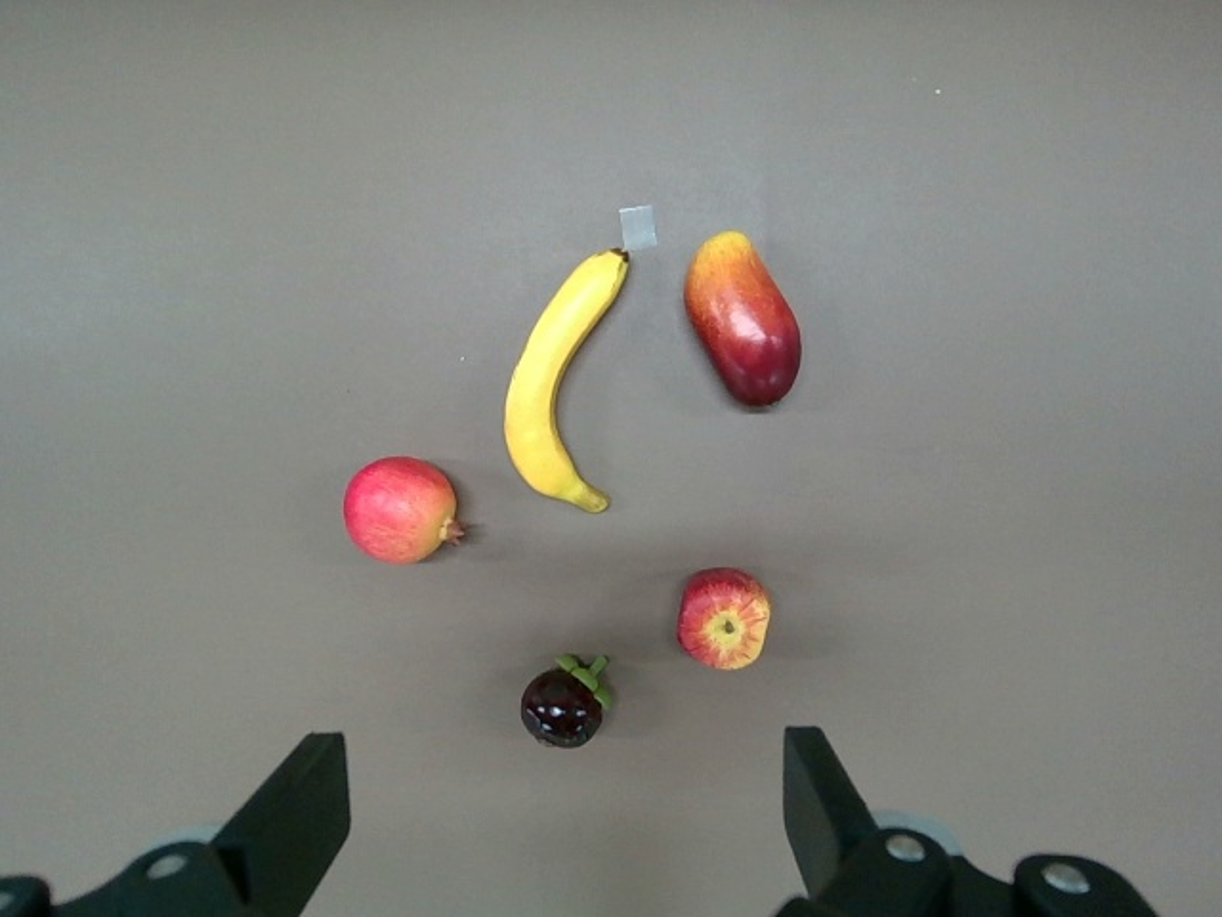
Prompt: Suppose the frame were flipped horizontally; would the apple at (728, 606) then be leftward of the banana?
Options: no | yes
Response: yes

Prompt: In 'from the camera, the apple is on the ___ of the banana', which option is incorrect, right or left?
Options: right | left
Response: left

